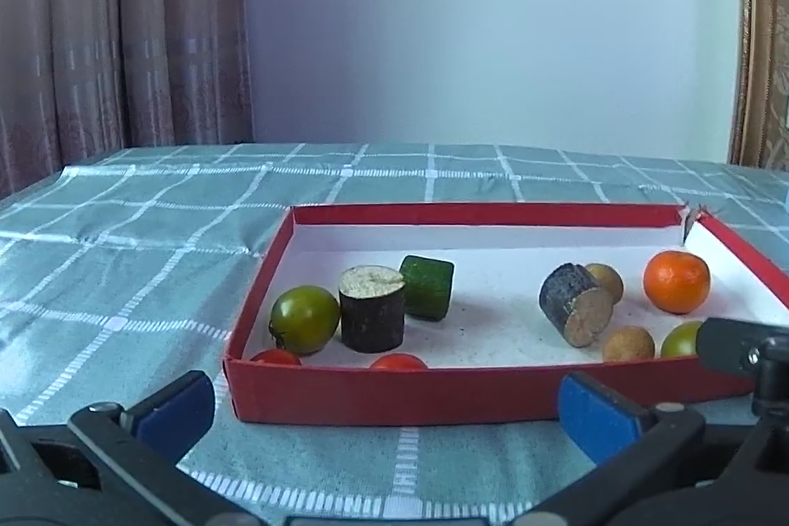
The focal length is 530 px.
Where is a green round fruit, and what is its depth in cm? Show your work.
Position in the image: (306, 312)
Opposite edges: (271, 308), (335, 329)
Span in the image = sqrt((335 - 271)^2 + (329 - 308)^2) = 67 px
True span ≈ 3.3 cm
Distance = focal length * true span / span in the image = 530 * 3.3 / 67 = 26.1 cm
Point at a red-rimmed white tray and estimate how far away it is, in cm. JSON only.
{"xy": [486, 341], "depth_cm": 27.0}
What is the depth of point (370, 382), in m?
0.200
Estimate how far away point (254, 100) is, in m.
1.373
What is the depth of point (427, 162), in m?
0.615
